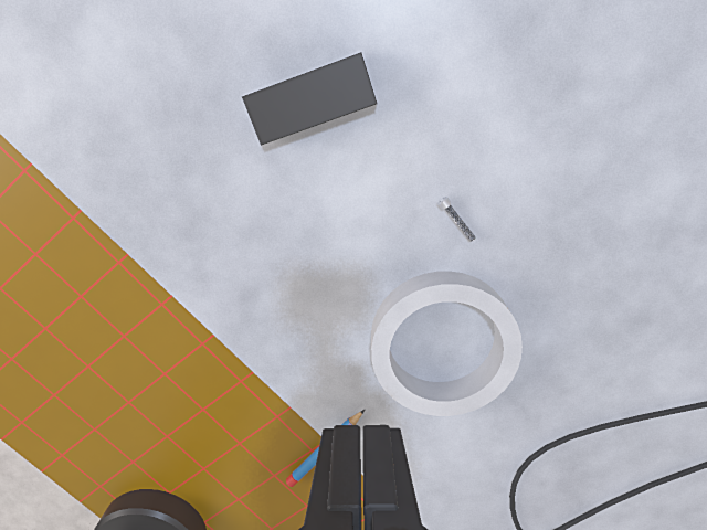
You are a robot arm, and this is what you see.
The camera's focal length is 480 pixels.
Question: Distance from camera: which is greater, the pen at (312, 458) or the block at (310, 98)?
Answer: The pen

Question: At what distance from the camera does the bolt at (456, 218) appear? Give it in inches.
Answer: About 12.3 in

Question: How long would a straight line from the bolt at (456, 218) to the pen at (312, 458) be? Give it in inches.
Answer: About 8.5 in

